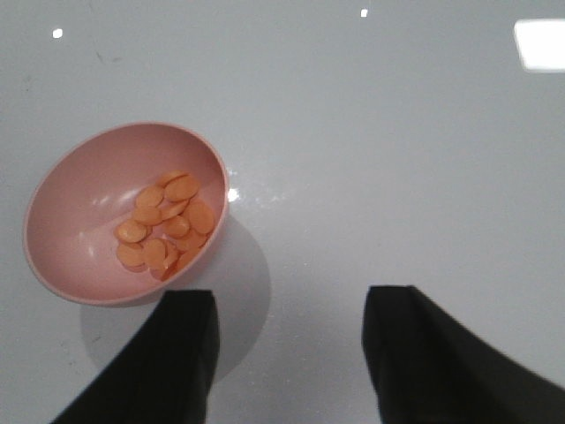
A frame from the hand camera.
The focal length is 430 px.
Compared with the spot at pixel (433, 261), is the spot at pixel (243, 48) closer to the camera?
No.
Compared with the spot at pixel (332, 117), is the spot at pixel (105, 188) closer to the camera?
Yes.
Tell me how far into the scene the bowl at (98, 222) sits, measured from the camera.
About 0.326 m.
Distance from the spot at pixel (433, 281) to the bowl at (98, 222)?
About 0.244 m.
